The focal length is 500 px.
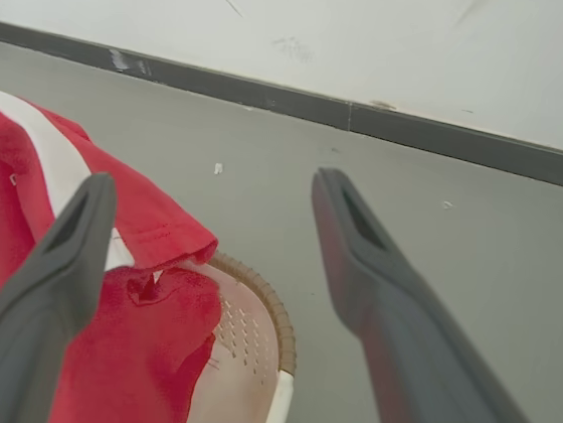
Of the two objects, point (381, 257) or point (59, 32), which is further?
point (59, 32)

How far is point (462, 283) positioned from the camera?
0.496 m

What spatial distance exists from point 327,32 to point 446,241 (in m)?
0.239

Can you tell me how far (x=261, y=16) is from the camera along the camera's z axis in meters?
0.524

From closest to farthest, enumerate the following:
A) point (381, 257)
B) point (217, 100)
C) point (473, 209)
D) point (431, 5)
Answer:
point (381, 257)
point (431, 5)
point (473, 209)
point (217, 100)

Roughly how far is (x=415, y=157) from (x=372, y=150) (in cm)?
4.6

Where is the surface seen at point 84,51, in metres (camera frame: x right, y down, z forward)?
(-0.293, -0.241, 0.691)

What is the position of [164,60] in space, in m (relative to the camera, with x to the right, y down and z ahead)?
(-0.157, -0.205, 0.644)

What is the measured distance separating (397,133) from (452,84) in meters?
0.092

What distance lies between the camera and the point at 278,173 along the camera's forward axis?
57.7 centimetres

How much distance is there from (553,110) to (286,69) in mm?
264

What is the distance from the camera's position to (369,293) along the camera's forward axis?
0.083 metres

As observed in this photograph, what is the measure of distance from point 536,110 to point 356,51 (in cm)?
17.2

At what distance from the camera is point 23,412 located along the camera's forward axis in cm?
6.2

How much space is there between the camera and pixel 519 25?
43.2 centimetres

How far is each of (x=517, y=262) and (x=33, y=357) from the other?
1.668 ft

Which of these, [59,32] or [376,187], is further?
[59,32]

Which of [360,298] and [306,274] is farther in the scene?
[306,274]

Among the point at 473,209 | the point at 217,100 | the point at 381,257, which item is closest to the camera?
the point at 381,257

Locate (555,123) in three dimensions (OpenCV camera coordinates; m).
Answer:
(0.251, -0.083, 0.499)

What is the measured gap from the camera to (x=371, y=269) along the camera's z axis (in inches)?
3.31

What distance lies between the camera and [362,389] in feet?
1.448

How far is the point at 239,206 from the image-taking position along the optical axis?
55.1cm
